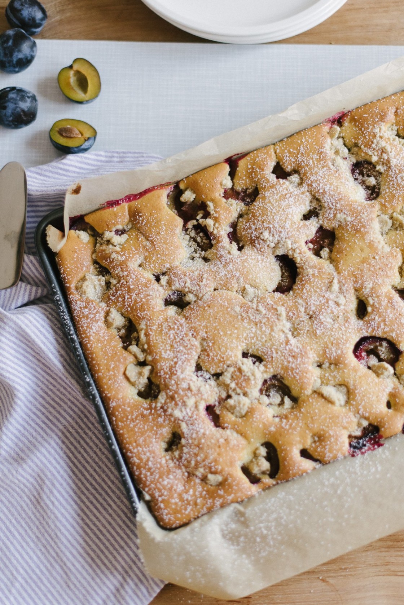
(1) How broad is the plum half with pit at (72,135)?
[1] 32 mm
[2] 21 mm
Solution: [1]
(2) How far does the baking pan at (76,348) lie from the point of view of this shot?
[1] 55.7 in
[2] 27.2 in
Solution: [2]
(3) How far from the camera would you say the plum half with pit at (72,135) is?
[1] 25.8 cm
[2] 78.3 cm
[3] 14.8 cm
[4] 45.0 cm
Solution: [2]
